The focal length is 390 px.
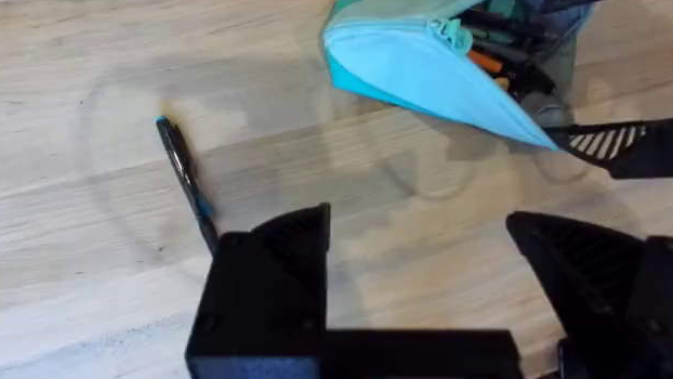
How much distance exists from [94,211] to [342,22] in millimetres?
252

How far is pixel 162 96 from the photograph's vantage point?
326 millimetres

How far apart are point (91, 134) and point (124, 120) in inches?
1.10

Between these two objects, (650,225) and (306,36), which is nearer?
(306,36)

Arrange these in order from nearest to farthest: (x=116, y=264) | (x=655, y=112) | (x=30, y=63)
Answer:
(x=30, y=63), (x=116, y=264), (x=655, y=112)

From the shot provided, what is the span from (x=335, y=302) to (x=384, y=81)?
217 millimetres

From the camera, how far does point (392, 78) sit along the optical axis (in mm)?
322

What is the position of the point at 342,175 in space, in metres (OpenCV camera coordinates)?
(0.006, -0.013, 0.377)

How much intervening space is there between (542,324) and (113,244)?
1.541 feet

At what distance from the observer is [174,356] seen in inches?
14.22

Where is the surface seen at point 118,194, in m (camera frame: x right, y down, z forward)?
(-0.183, 0.004, 0.328)

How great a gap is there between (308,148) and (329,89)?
0.057m

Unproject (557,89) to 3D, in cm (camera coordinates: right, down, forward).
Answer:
(20.9, -9.5, 37.7)

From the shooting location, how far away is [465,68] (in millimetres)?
291

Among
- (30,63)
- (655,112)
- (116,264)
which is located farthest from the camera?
(655,112)

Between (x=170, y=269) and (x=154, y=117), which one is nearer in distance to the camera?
(x=154, y=117)

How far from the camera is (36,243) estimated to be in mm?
318

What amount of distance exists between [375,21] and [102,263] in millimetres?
295

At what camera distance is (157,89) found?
1.063 ft

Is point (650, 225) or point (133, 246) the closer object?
point (133, 246)

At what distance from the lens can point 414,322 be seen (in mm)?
423

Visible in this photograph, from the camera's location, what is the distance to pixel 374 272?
40.2cm

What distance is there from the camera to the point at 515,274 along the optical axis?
44.8 centimetres
